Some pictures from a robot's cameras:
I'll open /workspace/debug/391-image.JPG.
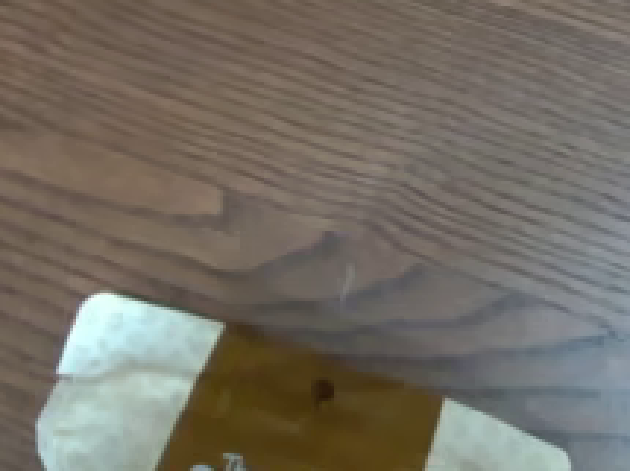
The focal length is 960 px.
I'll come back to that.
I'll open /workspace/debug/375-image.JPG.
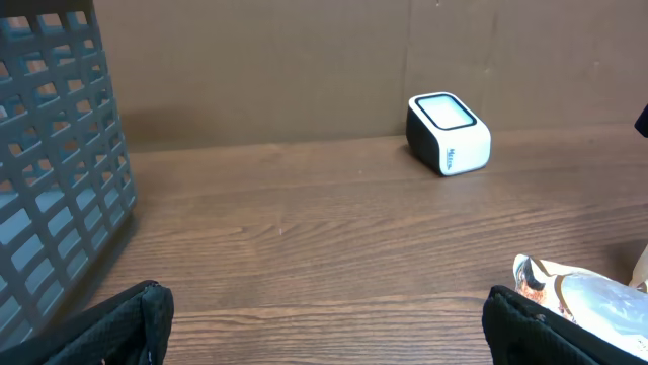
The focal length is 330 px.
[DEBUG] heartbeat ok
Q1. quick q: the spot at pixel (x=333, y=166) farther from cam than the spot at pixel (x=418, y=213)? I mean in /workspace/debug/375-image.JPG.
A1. Yes

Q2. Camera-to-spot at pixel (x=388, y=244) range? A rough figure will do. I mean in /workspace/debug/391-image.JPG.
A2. I'd estimate 306 millimeters.

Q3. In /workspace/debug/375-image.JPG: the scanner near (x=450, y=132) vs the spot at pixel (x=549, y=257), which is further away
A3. the scanner near (x=450, y=132)

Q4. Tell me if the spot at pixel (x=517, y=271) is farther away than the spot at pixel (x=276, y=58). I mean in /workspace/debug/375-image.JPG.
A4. No

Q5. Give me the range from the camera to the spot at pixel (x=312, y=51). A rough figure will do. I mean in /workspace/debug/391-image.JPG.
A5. Roughly 323 millimeters from the viewpoint.

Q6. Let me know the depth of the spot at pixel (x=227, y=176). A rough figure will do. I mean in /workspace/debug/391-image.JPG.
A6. It's 320 millimeters away.

